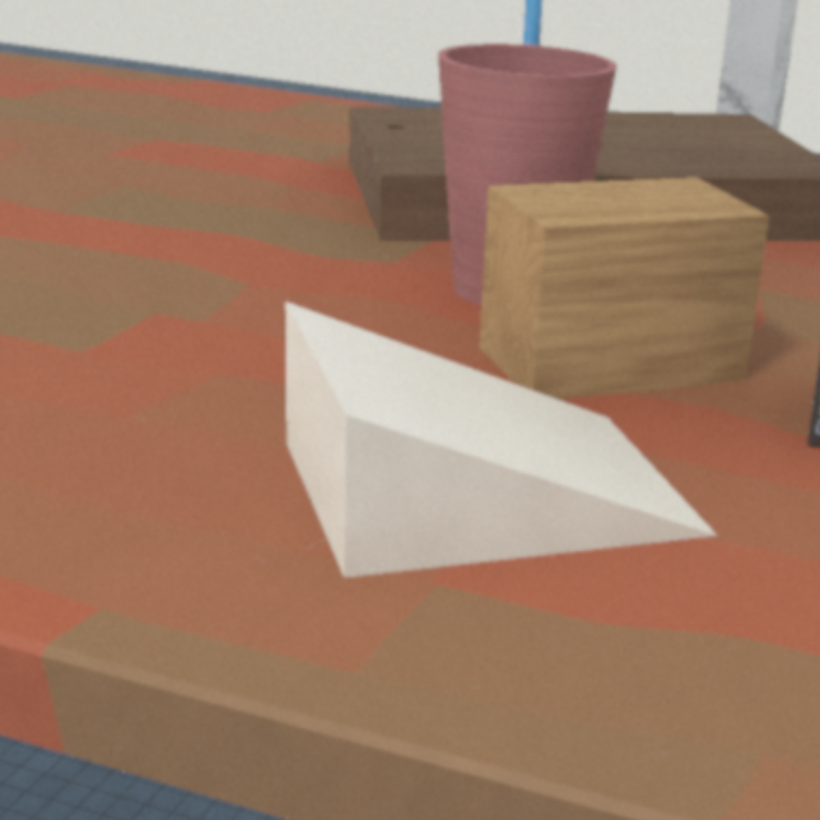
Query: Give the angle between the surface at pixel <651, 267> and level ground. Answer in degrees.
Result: about 90°
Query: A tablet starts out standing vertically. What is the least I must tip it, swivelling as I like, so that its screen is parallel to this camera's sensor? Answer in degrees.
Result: about 24°
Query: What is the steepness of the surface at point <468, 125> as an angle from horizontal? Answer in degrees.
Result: about 83°
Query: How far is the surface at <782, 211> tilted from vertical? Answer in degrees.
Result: about 0°
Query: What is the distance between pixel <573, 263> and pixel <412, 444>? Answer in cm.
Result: about 12 cm
